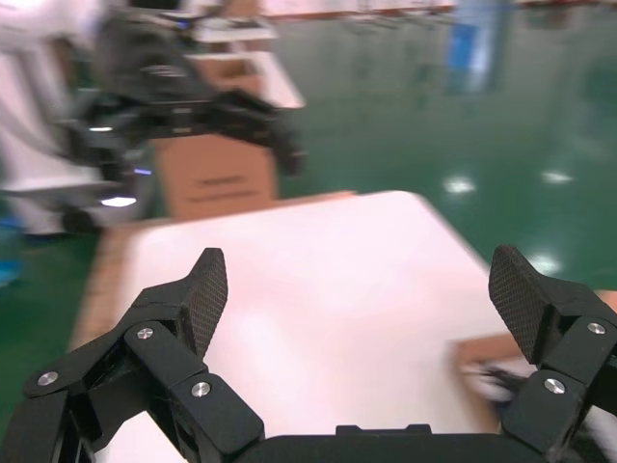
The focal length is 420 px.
1. Compute the depth of the point at (x=190, y=368) in camera coordinates. Give it in inches.
3.4
2. ok so the point at (x=525, y=403) and the point at (x=378, y=203), which one is further away from the camera in this shot
point at (x=378, y=203)
3. What distance separates the point at (x=71, y=204) from the camera? Give it in inches.
86.3
